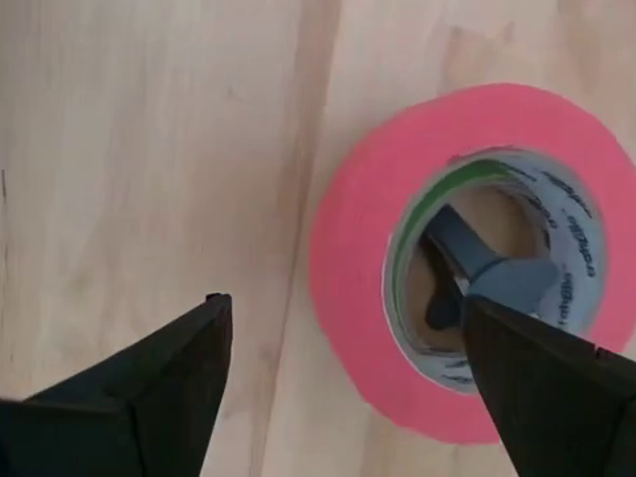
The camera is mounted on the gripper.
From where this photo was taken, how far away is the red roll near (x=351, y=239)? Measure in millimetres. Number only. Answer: 126
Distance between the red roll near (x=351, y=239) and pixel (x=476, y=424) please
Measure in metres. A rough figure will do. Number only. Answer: 0.08
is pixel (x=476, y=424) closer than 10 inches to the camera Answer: Yep.
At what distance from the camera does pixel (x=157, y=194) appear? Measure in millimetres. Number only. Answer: 158
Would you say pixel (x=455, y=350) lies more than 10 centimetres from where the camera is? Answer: Yep.
